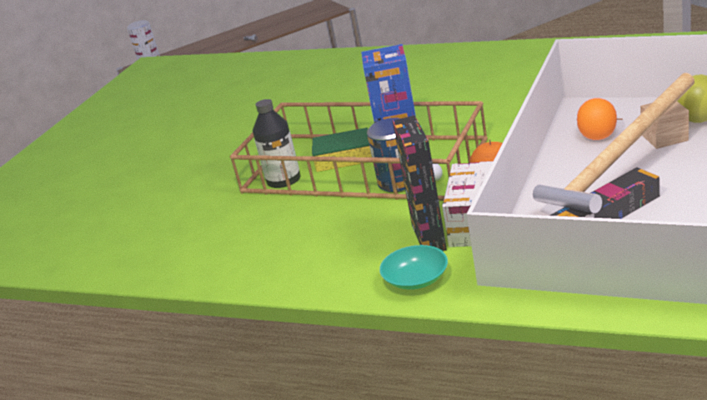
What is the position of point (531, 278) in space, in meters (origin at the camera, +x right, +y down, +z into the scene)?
(0.244, 0.108, 1.250)

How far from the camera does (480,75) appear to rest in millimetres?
1912

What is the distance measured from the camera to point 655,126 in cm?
149.3

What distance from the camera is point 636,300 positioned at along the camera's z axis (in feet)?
3.933

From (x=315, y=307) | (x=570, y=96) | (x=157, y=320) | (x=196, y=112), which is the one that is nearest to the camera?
(x=315, y=307)

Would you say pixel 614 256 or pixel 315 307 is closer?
pixel 614 256

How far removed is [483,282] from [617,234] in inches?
8.21

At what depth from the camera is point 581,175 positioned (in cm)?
135.6

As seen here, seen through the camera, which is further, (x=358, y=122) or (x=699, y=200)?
(x=358, y=122)

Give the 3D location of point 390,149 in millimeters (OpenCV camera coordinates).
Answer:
(61, -84, 1511)

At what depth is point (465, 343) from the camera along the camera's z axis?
2.602 m

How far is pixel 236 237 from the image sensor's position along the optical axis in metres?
1.530

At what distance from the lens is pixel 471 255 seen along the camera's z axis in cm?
135.8

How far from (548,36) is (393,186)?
10.281 ft

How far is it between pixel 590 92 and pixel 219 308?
816 mm

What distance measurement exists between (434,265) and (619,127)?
487 millimetres

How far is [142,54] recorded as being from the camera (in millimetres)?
2654
